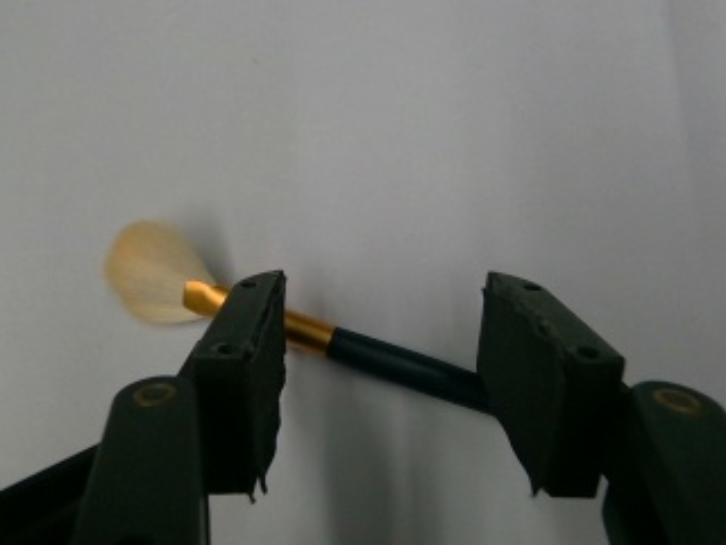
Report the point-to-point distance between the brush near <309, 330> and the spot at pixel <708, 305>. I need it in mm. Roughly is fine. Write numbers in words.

ninety millimetres

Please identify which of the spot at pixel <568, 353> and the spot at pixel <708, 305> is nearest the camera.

the spot at pixel <568, 353>

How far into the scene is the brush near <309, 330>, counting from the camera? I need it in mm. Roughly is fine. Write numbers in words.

one hundred nine millimetres

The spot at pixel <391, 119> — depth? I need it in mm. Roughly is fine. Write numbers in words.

one hundred twenty-three millimetres

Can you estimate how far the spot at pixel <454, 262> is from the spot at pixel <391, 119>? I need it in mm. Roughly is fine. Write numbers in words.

thirty-nine millimetres

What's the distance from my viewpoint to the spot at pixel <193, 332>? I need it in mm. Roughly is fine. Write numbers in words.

one hundred fourteen millimetres

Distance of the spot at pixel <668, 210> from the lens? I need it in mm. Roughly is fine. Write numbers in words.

one hundred nineteen millimetres

